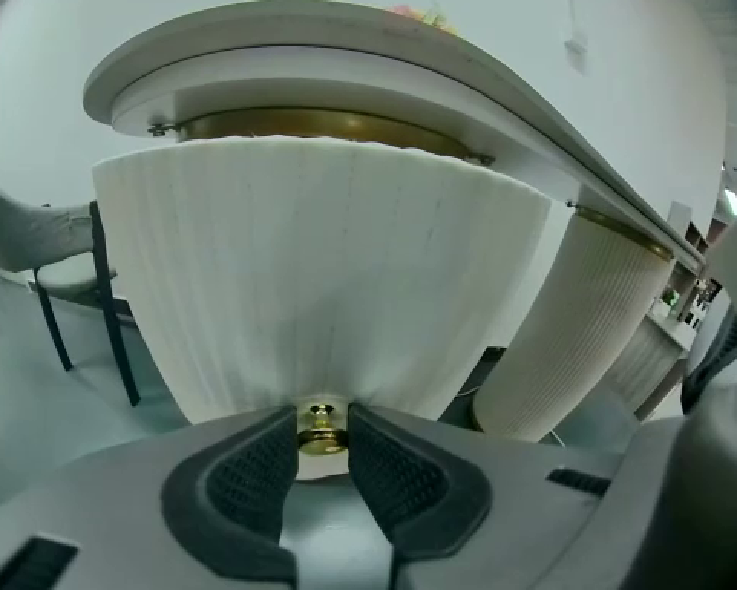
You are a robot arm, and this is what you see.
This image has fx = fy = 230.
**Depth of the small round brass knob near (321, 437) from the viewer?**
9.6 centimeters

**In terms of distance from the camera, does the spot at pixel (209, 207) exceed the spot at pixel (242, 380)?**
no

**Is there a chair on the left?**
Yes, with dark legs

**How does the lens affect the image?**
The wide-angle lens makes straight edges look strongly curved.

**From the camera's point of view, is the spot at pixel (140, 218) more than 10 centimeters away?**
no

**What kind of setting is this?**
An indoor room with white walls

